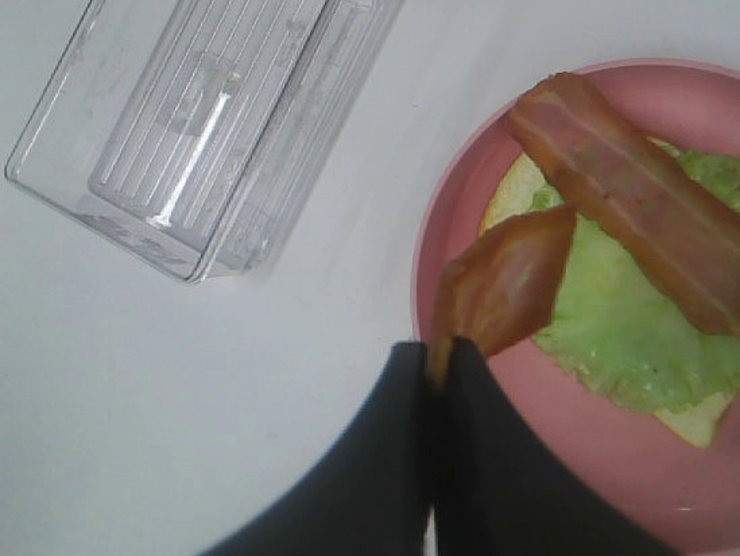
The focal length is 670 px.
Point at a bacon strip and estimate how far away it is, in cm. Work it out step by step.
Location: (702, 253)
Endpoints: (613, 236), (680, 168)
Size in pixels = √((680 - 613)² + (236 - 168)²) = 95 px
Physical size ≈ 4.1 cm
Depth = focal length × physical size / size in pixels = 670 × 4.1 / 95 = 28.9 cm
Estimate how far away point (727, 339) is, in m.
0.27
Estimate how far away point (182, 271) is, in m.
0.33
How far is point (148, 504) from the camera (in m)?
0.36
